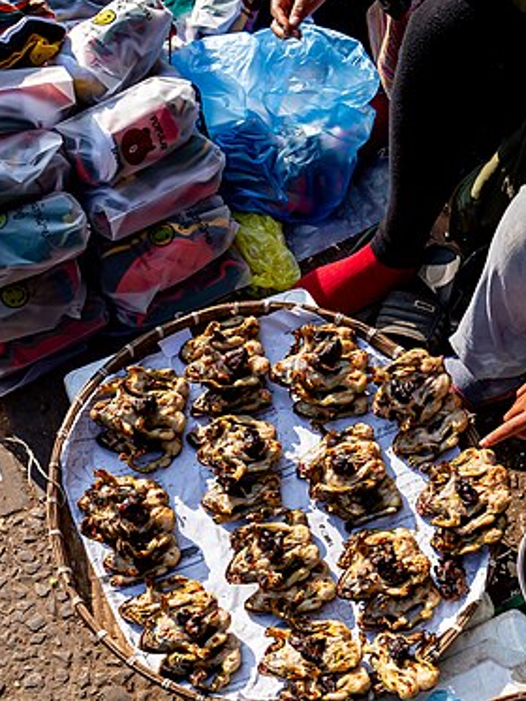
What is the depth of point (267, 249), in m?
3.16
